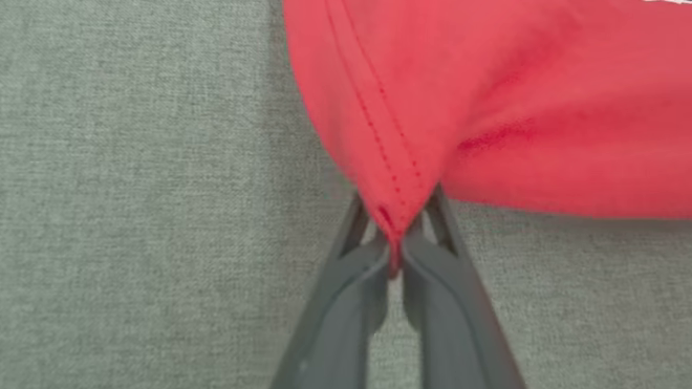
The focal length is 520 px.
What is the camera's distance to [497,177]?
0.146m

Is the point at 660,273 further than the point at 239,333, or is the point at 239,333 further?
the point at 660,273

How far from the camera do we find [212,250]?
0.456ft

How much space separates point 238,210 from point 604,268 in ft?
0.361

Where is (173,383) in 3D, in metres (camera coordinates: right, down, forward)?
(-0.040, 0.043, 0.129)

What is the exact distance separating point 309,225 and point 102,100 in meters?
0.068

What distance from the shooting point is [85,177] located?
0.140 metres

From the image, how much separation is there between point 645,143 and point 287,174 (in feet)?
0.374

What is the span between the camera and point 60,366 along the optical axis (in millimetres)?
126

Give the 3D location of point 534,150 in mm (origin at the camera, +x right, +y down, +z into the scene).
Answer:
(56, -13, 151)

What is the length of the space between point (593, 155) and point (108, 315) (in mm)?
140

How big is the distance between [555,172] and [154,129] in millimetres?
116

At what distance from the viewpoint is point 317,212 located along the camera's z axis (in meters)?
0.146

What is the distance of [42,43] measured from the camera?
0.495ft

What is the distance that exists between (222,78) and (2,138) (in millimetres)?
59

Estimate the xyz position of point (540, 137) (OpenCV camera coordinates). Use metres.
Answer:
(0.060, -0.017, 0.153)

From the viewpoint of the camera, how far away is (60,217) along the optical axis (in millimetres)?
136

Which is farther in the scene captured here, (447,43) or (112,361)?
(447,43)

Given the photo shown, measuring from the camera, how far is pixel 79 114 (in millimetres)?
145

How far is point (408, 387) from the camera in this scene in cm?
13.4
